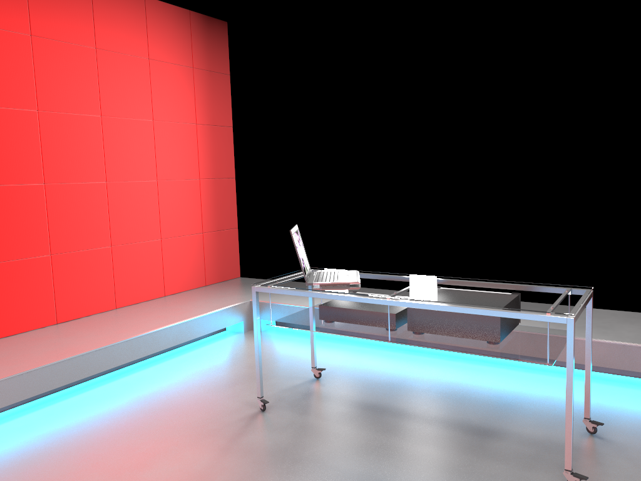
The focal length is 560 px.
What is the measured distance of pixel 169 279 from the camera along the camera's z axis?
485 centimetres

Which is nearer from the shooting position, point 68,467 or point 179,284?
point 68,467

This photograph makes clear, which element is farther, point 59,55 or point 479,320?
point 59,55

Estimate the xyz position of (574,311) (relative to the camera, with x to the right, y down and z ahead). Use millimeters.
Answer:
(962, 269, 2103)

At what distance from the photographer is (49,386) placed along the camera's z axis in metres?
3.10

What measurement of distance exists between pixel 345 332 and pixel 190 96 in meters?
3.17

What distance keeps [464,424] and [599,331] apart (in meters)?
1.22

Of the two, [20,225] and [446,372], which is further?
[20,225]

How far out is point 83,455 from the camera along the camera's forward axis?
2545mm

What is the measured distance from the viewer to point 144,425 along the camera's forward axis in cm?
284

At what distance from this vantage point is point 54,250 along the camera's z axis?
155 inches

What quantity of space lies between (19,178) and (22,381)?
1.45 metres

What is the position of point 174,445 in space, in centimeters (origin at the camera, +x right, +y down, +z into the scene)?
(-69, 96, 261)

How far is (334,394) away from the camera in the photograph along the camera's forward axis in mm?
3153

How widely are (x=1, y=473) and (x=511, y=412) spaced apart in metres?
2.41

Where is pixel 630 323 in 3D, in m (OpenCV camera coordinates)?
(1.94, 0.52, 3.49)

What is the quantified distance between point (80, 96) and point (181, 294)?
5.93 feet

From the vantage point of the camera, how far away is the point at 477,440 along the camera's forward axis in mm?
2557

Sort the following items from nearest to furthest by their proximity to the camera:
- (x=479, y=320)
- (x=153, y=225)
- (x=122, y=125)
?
(x=479, y=320)
(x=122, y=125)
(x=153, y=225)

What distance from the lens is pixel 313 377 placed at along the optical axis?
343cm

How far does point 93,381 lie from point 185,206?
75.3 inches

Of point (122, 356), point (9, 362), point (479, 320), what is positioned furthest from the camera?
point (122, 356)

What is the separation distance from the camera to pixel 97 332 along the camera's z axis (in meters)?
3.72
